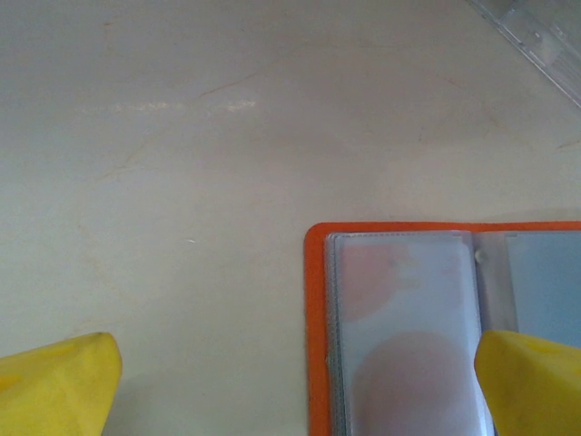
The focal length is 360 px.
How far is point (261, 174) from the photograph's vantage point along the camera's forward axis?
0.458 feet

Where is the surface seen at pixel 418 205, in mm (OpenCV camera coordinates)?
(55, -5, 152)

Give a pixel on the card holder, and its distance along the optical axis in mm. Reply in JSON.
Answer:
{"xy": [315, 318], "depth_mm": 133}

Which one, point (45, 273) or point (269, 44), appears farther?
point (269, 44)

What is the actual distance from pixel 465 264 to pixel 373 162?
5.5cm

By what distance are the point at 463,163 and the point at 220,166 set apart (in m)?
0.108

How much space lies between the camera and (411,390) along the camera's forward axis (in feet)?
0.435

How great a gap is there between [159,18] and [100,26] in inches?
0.88

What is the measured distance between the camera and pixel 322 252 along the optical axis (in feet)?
0.454

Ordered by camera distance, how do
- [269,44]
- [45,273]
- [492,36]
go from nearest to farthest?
[45,273] < [269,44] < [492,36]

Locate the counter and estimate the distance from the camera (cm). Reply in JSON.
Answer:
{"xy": [182, 136], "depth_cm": 13.6}

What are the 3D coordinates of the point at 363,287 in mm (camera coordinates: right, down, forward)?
(27, 26, 135)

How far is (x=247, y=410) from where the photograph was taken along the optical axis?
0.124 metres

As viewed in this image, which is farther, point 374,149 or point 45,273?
point 374,149

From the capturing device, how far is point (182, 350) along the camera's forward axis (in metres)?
0.123

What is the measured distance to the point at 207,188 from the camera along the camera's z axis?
5.29 inches

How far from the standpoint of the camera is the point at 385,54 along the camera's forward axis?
0.161 metres

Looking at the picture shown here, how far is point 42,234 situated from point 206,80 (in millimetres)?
82

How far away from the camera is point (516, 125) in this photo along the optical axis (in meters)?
0.170
